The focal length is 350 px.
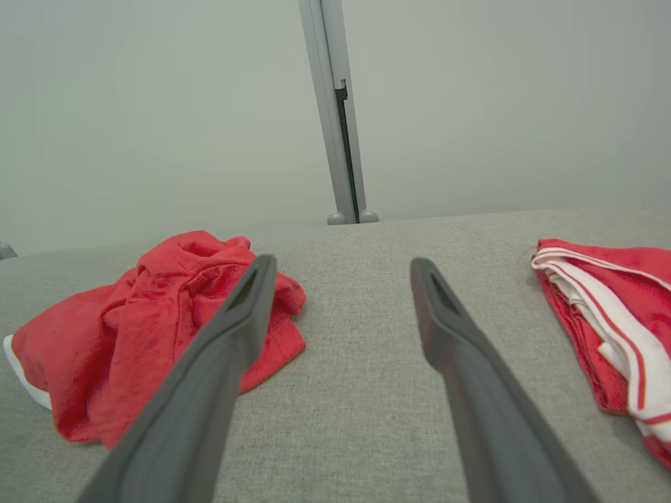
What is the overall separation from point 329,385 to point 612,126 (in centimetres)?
64.4

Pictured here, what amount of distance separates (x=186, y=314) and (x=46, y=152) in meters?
0.819

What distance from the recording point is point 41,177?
0.801 m

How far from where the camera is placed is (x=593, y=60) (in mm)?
499

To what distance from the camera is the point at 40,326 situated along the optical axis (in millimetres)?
233

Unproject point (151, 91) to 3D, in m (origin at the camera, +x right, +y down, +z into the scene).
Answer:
(-0.351, -0.305, 0.648)

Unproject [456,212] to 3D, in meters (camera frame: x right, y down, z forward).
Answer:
(0.244, -0.080, 0.681)

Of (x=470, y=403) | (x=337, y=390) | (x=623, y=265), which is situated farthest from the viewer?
(x=623, y=265)

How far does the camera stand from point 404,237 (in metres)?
0.379

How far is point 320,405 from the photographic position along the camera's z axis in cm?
21.3

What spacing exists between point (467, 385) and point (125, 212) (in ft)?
3.025

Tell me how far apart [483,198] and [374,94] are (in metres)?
0.286

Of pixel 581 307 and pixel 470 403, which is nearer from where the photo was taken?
pixel 470 403

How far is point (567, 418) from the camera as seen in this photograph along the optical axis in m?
0.182

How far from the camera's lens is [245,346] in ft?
0.266

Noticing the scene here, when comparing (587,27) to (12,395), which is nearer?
(12,395)

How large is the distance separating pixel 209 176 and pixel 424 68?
0.472m

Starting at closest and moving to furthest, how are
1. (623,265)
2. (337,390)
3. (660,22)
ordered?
(337,390) → (623,265) → (660,22)

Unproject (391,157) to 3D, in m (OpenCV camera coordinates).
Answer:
(0.105, -0.179, 0.644)

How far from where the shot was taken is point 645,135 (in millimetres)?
541

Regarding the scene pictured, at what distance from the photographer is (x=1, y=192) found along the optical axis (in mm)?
846

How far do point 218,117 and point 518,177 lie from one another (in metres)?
0.580

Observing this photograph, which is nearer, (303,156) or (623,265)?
(623,265)
